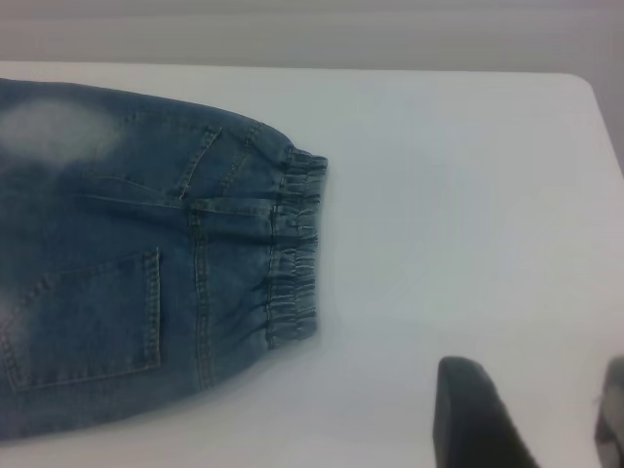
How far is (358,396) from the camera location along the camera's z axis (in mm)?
450

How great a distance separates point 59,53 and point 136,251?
419mm

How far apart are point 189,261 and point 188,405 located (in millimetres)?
133

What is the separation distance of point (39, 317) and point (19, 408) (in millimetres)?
81

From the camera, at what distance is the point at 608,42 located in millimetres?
700

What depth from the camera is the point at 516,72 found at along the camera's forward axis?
70.2 centimetres

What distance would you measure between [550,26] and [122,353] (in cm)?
59.2

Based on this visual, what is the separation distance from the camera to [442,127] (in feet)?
2.108

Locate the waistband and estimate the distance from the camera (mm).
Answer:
(292, 250), 535 mm

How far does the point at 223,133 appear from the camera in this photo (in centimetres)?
62.7

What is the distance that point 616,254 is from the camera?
52.5 cm

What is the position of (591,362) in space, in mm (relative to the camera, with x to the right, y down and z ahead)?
(218, 94, 459)

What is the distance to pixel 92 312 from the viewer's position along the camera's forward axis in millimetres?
506

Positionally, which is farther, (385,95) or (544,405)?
(385,95)

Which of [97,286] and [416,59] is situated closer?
[97,286]

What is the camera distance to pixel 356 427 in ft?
1.425

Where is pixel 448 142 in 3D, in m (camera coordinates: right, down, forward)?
(0.149, -0.102, 0.626)
